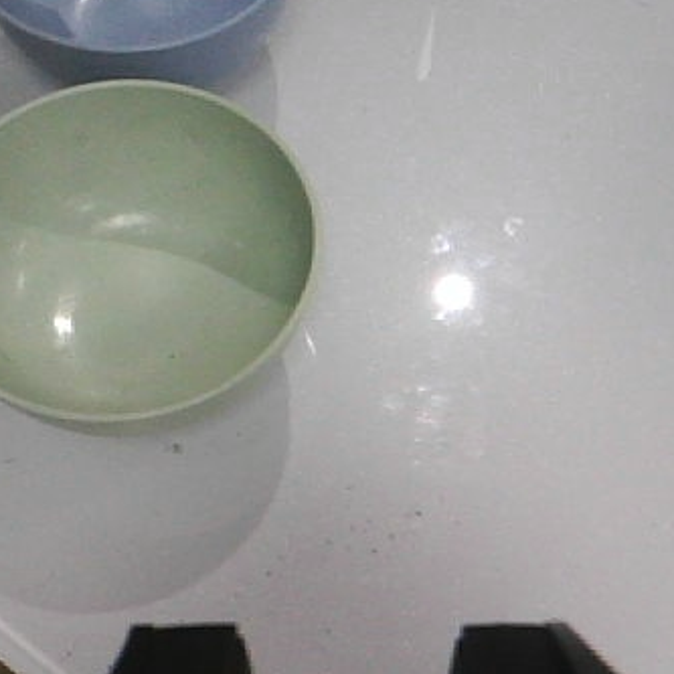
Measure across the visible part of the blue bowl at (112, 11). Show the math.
Actual span: about 9.9 cm
Edges: (3, 28), (268, 28)
Span in pixels = 268 - 3 = 265 px
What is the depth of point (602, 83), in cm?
43.8
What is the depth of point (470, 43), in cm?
44.7
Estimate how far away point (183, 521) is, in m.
0.353
